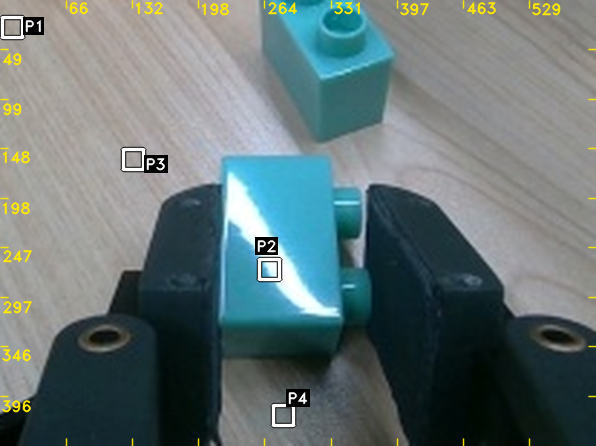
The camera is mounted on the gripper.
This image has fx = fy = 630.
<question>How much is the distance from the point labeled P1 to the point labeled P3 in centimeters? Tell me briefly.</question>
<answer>Around 5.6 cm, point to point.</answer>
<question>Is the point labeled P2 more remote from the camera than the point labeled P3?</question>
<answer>No</answer>
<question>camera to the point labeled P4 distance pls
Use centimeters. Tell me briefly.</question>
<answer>The camera is 10.3 cm from the point labeled P4.</answer>
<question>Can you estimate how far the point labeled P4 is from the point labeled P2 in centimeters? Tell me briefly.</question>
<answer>Just about 2.9 cm.</answer>
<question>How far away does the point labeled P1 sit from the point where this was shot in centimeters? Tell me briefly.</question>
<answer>That's 14.9 cm.</answer>
